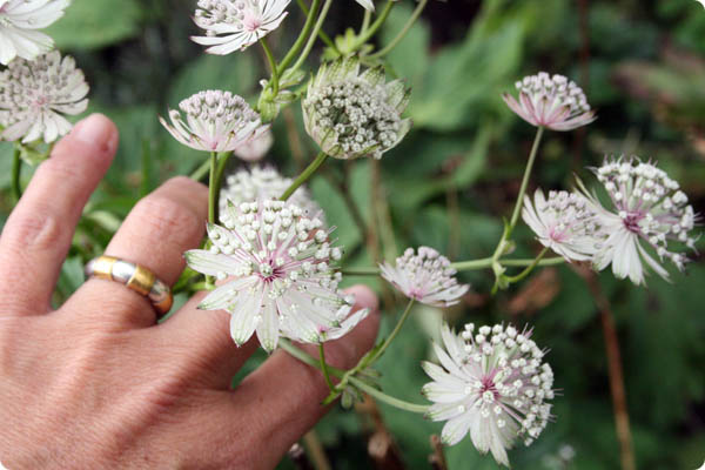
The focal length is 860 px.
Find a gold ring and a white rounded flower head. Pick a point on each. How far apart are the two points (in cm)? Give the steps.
Gold ring: at (133, 280), depth ≈ 20.0 cm
White rounded flower head: at (275, 276), depth ≈ 18.5 cm
Offset across the image ≈ 3.4 cm
Depth offset = 20.0 - 18.5 = 1.5 cm
Distance = sqrt(offset across the image^2 + depth offset^2) = sqrt(3.4^2 + 1.5^2) = 3.7 cm
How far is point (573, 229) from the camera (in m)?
0.20
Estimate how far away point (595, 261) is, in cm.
19.6
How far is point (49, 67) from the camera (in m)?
0.21
